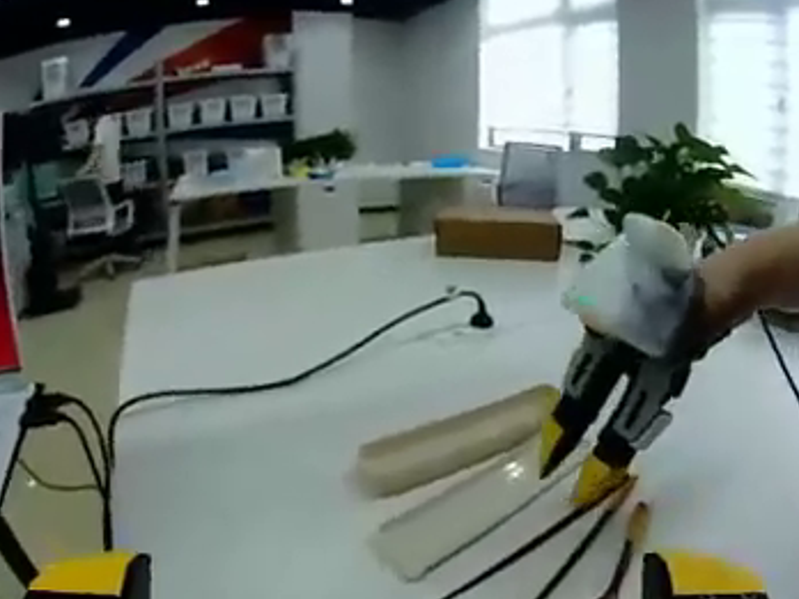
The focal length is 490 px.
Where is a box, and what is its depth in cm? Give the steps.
Position in the image: (469, 230)
Endpoints: (434, 230), (560, 235)
Size in the image = √((560 - 434)² + (235 - 230)²) = 126 px
True size ≈ 30.4 cm
Depth = focal length × true size / size in the image = 490 × 30.4 / 126 = 118.2 cm
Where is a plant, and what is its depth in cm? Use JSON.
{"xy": [317, 150], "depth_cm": 326.6}
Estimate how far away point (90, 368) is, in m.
2.257
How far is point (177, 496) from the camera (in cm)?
39.3
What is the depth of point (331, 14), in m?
4.781
